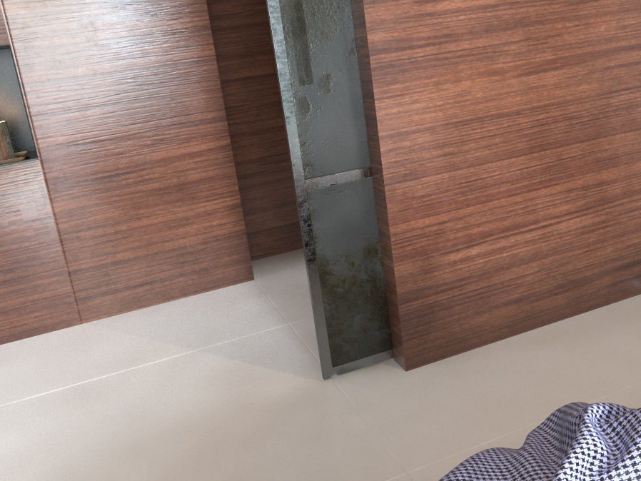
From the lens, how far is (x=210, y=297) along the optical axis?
3114 millimetres

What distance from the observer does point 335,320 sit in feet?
7.16

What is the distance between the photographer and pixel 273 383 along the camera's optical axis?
2265mm

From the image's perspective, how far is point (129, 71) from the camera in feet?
9.21

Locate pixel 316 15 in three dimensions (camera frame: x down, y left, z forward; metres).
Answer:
(-0.69, 0.01, 1.89)

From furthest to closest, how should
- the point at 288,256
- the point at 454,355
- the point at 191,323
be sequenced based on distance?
the point at 288,256 > the point at 191,323 > the point at 454,355

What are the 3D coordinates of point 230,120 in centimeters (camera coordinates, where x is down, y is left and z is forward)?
(-64, 47, 331)

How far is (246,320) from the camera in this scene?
2.81 meters

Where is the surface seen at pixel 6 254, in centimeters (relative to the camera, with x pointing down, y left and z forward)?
(6, 140, 283)

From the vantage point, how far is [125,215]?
296cm

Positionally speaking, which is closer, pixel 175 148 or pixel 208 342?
pixel 208 342

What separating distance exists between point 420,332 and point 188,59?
5.40 feet

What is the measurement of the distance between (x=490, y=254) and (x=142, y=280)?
1.69 metres

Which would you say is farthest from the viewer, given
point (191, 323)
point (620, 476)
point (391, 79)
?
point (191, 323)

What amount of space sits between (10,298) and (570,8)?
2.61 meters

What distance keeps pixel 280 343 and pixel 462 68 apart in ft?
4.17

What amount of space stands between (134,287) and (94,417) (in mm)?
933

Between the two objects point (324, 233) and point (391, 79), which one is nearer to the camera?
point (391, 79)

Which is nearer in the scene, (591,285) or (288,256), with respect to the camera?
(591,285)

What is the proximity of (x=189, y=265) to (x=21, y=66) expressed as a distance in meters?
1.17

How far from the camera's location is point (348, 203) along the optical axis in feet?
6.85

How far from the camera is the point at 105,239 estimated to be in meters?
2.96

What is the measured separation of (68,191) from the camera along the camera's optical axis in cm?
285
